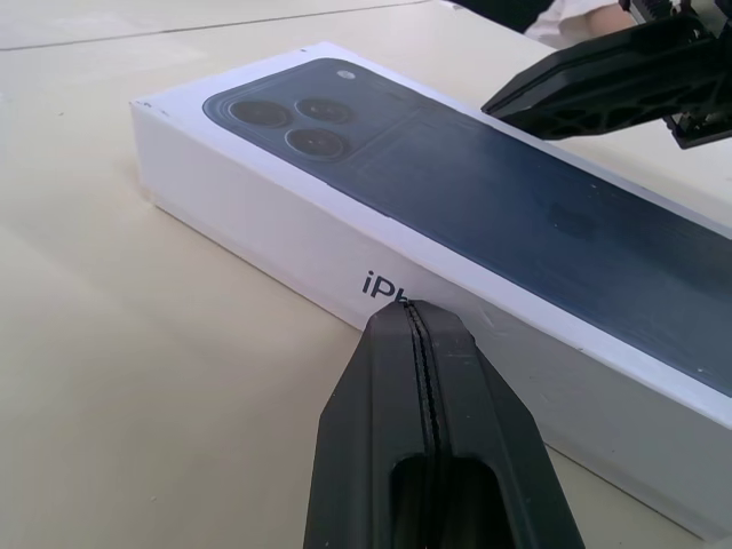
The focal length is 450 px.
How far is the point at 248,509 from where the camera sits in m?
0.081

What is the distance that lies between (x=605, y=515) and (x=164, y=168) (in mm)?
137

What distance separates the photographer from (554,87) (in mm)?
148

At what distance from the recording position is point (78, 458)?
0.260ft

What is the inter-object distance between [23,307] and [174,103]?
6.0 centimetres

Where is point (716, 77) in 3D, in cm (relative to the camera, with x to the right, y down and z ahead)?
(10.8, -6.3, 13.6)

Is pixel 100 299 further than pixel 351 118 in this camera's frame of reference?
No

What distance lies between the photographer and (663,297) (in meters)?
0.107

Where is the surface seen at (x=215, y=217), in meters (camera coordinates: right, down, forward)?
(-0.040, -0.017, 0.120)

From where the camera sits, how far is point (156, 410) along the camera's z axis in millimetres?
90

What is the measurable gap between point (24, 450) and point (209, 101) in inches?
3.62

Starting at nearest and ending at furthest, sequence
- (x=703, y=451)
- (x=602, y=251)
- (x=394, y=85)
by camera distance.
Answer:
(x=703, y=451), (x=602, y=251), (x=394, y=85)

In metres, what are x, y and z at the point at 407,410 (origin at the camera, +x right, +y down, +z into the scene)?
(0.006, 0.017, 0.061)

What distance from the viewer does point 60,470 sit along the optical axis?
3.03 inches

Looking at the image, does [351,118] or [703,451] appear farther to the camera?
[351,118]

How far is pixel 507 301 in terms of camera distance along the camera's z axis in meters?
0.091

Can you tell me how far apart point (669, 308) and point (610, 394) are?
31 millimetres

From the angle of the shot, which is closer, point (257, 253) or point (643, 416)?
point (643, 416)

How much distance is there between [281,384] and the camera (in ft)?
0.332

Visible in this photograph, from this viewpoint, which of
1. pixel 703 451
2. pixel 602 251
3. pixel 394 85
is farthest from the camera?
pixel 394 85

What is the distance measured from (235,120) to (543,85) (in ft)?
0.341

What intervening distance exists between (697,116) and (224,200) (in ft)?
0.517

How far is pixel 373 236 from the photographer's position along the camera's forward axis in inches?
3.80
